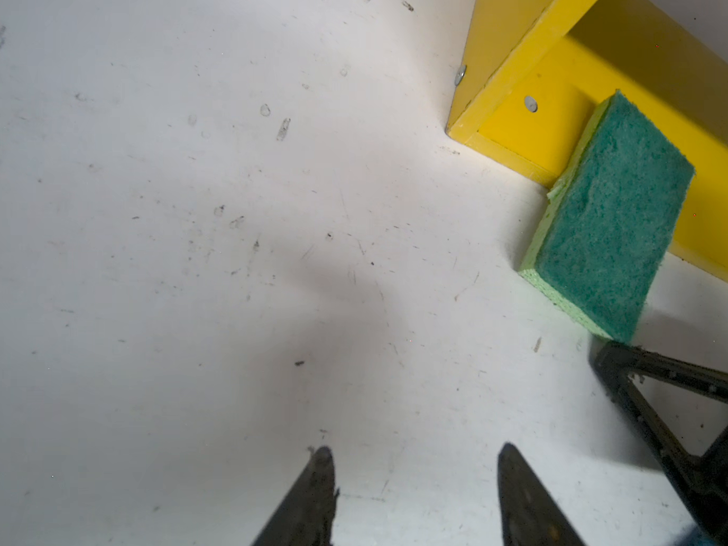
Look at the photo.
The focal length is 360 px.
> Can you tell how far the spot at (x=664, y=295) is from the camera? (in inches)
Maybe 8 inches.
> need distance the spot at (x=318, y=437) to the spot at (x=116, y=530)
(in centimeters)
Around 6 centimeters.
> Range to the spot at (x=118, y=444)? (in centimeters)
13 centimeters, roughly.
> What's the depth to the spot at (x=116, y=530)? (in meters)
That's 0.12 meters.
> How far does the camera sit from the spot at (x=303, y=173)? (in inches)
Its depth is about 6 inches.
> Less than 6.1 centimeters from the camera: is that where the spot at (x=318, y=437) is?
nope
